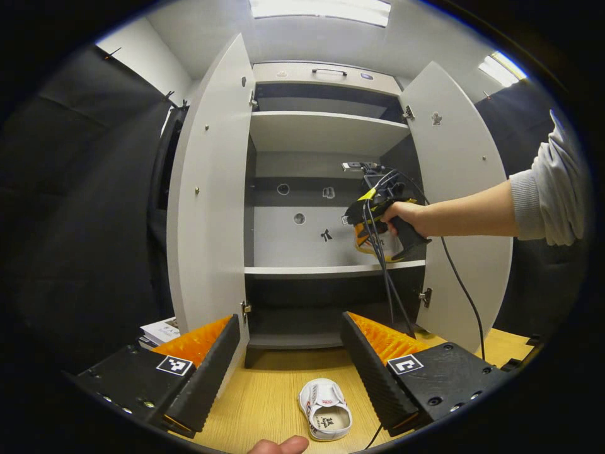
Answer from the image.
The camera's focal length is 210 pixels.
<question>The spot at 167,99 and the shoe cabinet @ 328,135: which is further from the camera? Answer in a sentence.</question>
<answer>That would be the spot at 167,99.</answer>
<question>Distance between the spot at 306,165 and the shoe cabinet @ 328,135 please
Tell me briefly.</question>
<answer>Roughly 6.1 inches.</answer>
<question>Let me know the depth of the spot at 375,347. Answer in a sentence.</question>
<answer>It's roughly 3.6 inches from the lens.</answer>
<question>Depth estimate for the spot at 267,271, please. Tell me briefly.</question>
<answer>15.5 inches or so.</answer>
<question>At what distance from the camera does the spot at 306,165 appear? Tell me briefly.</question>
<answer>About 26.6 inches.</answer>
